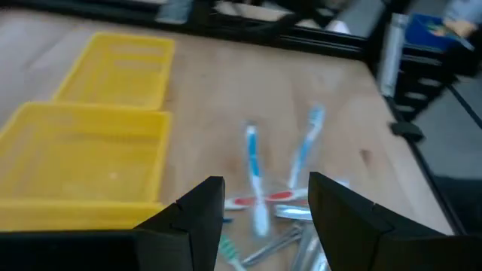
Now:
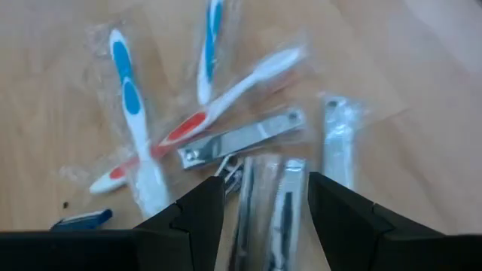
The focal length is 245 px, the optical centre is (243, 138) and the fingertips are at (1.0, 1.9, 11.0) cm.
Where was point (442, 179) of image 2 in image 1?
out of view
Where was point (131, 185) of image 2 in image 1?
[248, 211]
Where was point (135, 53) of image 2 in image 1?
[260, 143]
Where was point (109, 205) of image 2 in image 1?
[232, 216]
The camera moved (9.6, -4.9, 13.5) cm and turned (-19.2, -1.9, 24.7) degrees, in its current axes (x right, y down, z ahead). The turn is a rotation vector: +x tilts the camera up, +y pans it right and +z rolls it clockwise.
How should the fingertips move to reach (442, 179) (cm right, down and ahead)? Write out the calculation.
Match in image 1: out of view, so can't triangulate
Estimated depth ≈ 13.9 cm
Right of the camera ≈ 11.5 cm
Down from the camera ≈ 2.4 cm
Offset = (right, down, depth) - fingertips = (11.5, 2.4, 13.9) - (1.0, 1.9, 11.0) = (10.5, 0.5, 2.9) cm
Between the fingers? no
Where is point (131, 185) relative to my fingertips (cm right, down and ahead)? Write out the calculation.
Match in image 1: (248, 211)
Lens distortion: small
Without the rotation = (248, 211) rotated by (19.2, 1.9, -24.7) degrees = (267, 119)
Disparity in x = 267 - 131 = 136 px
Pixels from centre = 267 - 243 = 24 px
Depth = (focal length · move right - pixels from centre · move ahead) / disparity = (245 · 9.6 - 24 · 13.5) / 136 = (2352 - 324) / 136 = 2028 / 136 = 14.9 cm
Right of the camera = (x - centre x) · depth / focal length = (131 - 243) · 14.9 / 245 = -6.8 cm
Down from the camera = (y - centre y) · depth / focal length = (185 - 138) · 14.9 / 245 = 2.9 cm
Offset = (right, down, depth) - fingertips = (-6.8, 2.9, 14.9) - (1.0, 1.9, 11.0) = (-7.8, 1.0, 3.9) cm
Between the fingers? no
